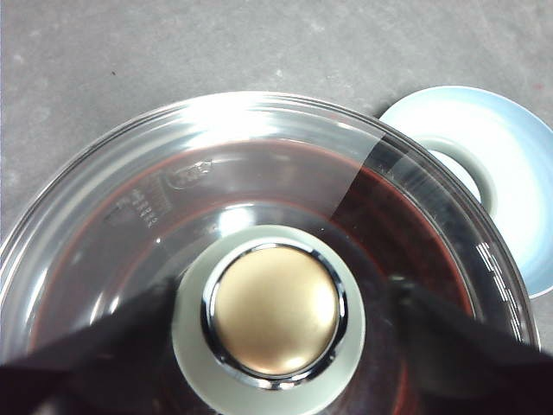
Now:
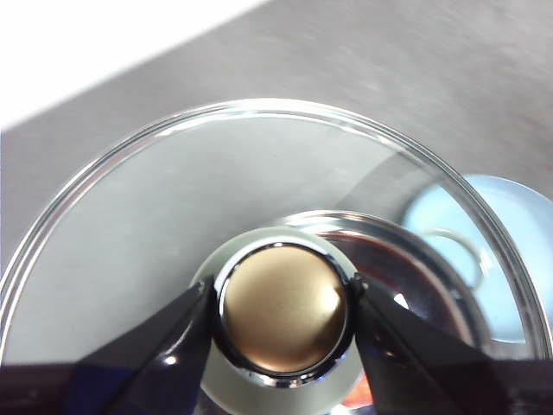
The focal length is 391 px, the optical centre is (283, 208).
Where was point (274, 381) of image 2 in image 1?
moved
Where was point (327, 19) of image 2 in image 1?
out of view
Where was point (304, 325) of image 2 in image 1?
moved
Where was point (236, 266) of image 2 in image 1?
moved
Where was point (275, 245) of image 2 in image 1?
moved
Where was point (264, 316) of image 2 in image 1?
moved
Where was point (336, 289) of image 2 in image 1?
moved
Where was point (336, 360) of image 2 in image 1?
moved
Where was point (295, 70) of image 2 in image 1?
out of view
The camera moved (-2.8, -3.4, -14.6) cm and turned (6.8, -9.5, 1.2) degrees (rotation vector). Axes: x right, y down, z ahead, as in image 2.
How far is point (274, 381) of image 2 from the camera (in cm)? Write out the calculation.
Same point in image 1: it moved, so can't triangulate
Estimated depth ≈ 10.4 cm
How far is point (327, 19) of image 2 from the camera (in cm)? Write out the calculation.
Same point in image 1: out of view, so can't triangulate
Estimated depth ≈ 68.7 cm
